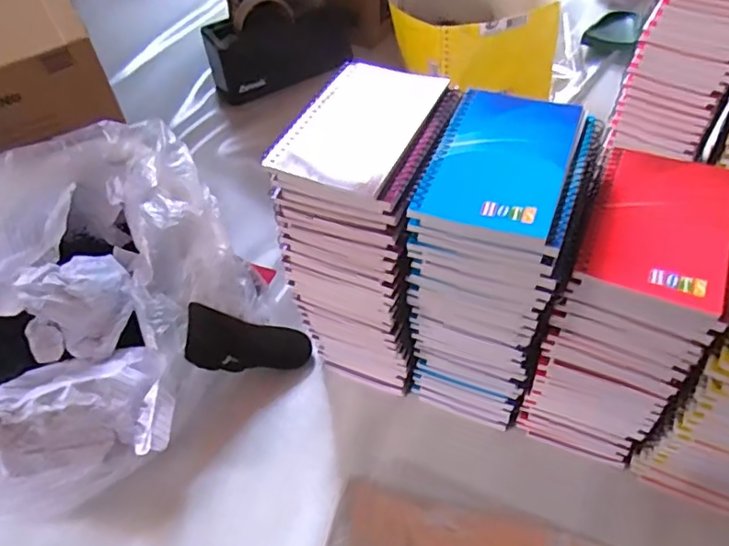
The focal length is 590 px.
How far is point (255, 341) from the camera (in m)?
0.526
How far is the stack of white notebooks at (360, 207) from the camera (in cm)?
48.9
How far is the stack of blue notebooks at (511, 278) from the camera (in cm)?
46.0
